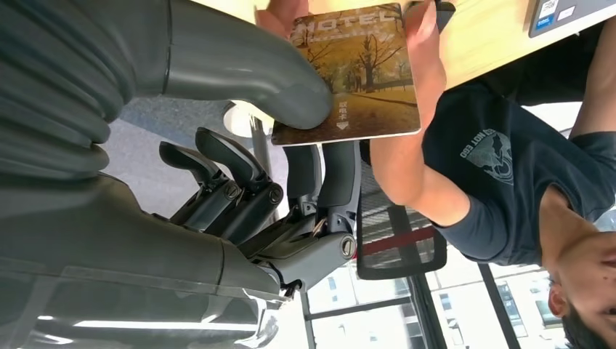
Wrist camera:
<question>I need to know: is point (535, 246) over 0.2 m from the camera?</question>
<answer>Yes.</answer>
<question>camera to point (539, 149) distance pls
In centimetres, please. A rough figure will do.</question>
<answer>51</answer>
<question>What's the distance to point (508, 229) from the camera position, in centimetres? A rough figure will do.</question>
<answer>48</answer>
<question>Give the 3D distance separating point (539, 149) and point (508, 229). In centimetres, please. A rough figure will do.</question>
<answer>15</answer>
